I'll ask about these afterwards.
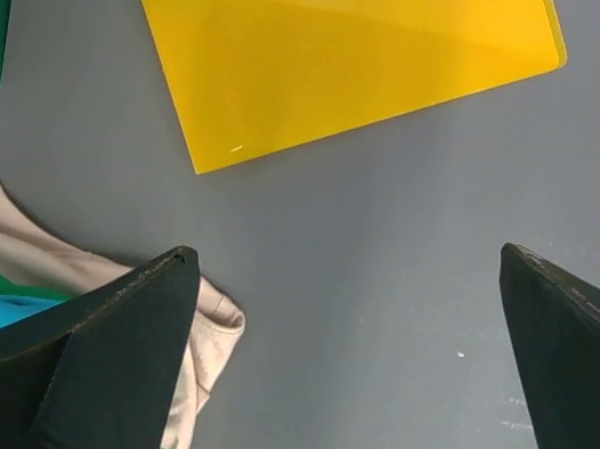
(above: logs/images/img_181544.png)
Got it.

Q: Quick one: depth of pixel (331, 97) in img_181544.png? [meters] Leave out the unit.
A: 0.318
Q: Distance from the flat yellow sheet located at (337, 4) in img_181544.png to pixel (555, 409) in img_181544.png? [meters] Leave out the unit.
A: 0.270
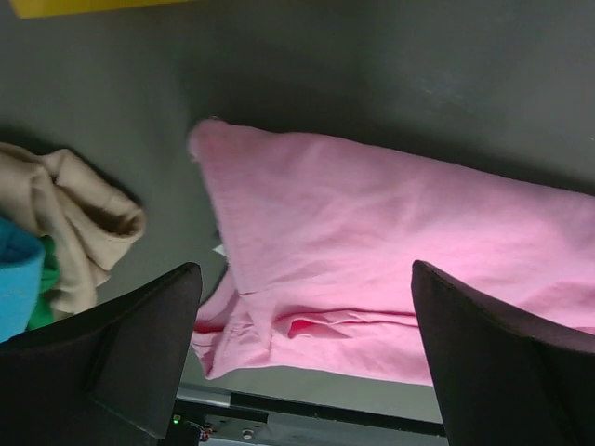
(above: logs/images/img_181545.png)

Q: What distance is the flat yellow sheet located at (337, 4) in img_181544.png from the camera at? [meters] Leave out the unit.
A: 0.310
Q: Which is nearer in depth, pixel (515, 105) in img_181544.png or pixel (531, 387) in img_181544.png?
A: pixel (531, 387) in img_181544.png
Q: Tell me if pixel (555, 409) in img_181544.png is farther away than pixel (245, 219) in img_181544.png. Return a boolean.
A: false
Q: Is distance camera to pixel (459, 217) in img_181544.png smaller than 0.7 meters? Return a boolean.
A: true
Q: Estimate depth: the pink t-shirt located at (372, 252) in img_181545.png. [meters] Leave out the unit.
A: 0.182
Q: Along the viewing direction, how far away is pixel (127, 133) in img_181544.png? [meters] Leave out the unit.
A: 0.333
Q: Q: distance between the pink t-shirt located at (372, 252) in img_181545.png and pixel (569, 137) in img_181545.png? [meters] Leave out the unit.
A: 0.099
